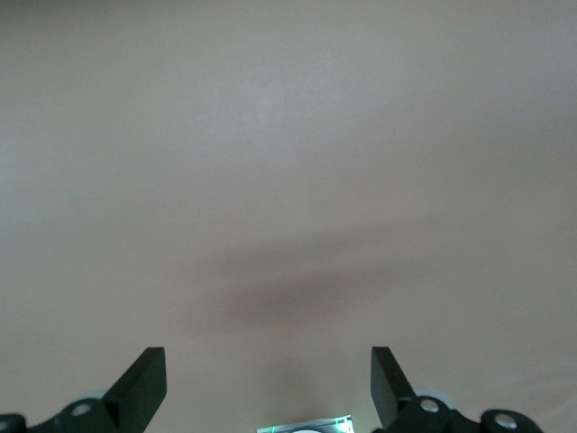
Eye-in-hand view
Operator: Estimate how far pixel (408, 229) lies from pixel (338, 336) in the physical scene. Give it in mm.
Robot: 238 mm
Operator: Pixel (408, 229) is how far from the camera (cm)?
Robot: 61.8 cm
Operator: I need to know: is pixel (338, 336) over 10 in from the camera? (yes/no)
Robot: yes
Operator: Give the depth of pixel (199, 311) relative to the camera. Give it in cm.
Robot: 65.2 cm
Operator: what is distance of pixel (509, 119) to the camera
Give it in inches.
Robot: 22.9 in
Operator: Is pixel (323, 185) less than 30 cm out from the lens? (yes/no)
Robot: no
